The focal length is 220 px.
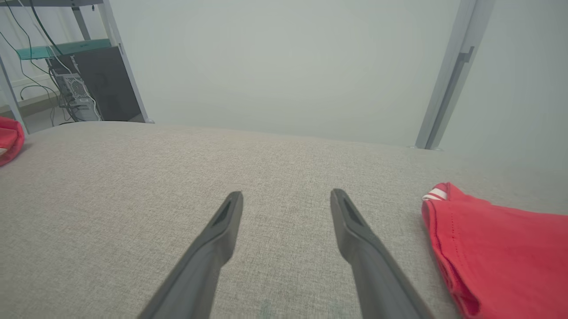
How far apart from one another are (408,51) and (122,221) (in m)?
0.679

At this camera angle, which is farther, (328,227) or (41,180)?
(41,180)

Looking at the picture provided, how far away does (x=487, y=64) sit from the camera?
510 millimetres

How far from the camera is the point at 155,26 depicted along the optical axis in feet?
2.163

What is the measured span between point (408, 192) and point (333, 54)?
48.1 centimetres

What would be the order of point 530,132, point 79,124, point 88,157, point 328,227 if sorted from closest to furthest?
point 328,227, point 88,157, point 79,124, point 530,132

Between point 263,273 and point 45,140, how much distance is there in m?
0.528

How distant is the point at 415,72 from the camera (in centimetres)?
56.2

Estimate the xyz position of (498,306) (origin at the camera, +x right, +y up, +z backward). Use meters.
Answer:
(0.127, -0.076, -0.123)

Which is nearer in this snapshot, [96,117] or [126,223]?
[126,223]

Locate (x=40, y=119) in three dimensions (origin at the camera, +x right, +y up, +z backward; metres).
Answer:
(-1.809, 0.434, -1.551)

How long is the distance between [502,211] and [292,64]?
589 mm

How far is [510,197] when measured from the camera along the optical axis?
0.838 ft

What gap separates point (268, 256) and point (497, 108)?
731 millimetres

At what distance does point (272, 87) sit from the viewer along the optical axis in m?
0.676

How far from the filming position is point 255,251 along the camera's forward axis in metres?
0.188

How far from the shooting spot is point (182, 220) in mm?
217

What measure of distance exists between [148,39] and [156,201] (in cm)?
71.2

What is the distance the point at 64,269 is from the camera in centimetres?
17.7

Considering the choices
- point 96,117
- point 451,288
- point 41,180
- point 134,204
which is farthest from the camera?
point 96,117

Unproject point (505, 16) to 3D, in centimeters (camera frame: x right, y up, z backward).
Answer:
(49.4, 36.1, -45.3)

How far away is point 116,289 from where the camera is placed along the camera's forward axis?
0.164 metres

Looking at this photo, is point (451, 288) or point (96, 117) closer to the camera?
point (451, 288)
